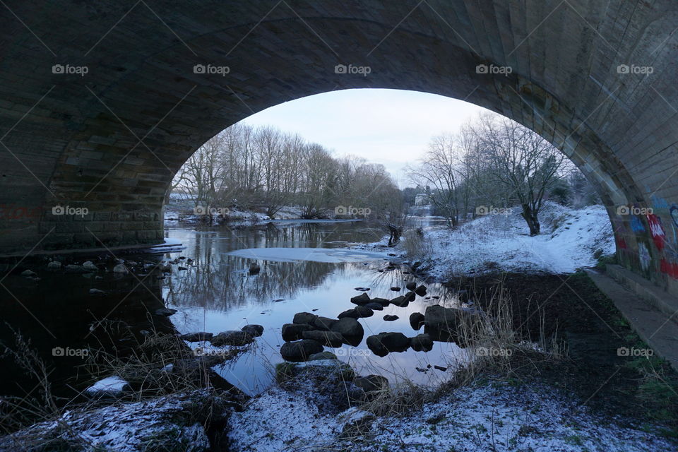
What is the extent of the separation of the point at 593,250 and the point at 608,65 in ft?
29.8

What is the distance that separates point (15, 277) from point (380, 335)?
954 cm

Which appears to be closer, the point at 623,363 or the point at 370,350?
the point at 623,363

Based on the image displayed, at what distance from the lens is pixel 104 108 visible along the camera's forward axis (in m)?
10.3

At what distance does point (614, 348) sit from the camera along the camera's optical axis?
4590mm

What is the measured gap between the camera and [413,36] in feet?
20.4

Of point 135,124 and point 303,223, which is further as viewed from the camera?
point 303,223

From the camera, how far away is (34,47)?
720 centimetres

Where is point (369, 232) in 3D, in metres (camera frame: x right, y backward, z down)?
(1.83, -24.08, 0.36)

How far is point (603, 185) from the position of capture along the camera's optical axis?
7.20m

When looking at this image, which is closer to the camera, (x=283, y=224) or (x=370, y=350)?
(x=370, y=350)

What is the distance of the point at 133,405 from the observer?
313 cm

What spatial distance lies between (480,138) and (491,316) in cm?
1509

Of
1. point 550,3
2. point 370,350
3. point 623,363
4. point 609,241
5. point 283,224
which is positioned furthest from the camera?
point 283,224

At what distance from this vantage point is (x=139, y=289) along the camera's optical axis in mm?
9125

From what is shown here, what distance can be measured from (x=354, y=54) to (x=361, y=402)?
6.49 metres

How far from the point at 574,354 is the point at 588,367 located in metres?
0.53

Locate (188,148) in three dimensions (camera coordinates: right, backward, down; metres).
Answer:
(-5.36, -14.36, -2.75)

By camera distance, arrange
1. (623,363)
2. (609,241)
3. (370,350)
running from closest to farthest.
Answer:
(623,363)
(370,350)
(609,241)

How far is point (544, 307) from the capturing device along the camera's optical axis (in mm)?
6766

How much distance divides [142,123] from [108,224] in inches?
182

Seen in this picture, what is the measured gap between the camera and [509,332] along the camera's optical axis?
4.43 m

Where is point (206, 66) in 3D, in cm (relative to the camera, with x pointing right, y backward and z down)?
(-294, -897, -353)
